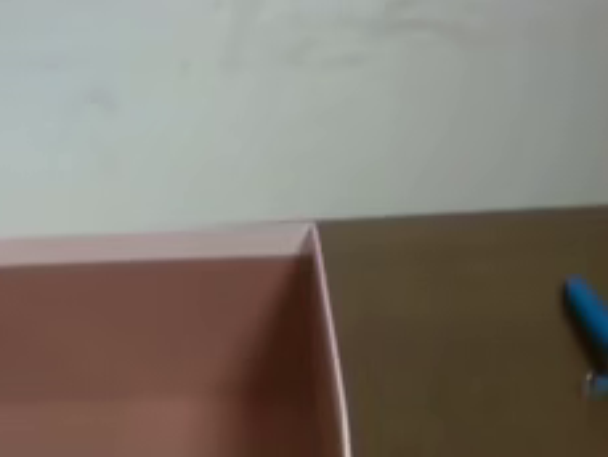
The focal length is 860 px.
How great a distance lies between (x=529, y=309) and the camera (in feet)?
1.668

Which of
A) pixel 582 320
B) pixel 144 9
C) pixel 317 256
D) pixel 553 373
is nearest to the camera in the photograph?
pixel 317 256

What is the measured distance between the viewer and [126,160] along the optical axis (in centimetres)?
60.8

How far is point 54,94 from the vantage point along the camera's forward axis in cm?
58.4

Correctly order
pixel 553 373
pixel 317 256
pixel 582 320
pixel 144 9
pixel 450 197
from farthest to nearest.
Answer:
pixel 450 197 > pixel 144 9 > pixel 582 320 > pixel 553 373 > pixel 317 256

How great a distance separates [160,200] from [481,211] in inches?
9.13

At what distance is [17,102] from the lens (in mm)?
585

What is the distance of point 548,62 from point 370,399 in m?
0.292

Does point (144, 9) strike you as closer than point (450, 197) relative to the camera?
Yes

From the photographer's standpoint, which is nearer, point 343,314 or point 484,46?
point 343,314

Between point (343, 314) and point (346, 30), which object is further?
point (346, 30)

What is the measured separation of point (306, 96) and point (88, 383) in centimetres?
26.8

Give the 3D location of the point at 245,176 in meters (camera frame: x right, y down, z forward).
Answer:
(-0.043, -0.036, 0.621)

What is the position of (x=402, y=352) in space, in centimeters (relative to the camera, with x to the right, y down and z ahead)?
(5.2, 6.7, 46.7)

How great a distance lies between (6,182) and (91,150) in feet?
0.222

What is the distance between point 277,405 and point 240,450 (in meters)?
0.036

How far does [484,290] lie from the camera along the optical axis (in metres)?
0.530

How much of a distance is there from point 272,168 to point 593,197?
9.15 inches

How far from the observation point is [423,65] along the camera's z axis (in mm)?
599

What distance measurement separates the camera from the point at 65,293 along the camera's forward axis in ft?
1.300

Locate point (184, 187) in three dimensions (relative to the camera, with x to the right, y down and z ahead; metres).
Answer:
(-0.087, -0.029, 0.620)

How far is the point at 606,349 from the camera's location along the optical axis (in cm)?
44.2

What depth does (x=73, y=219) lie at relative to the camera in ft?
2.044
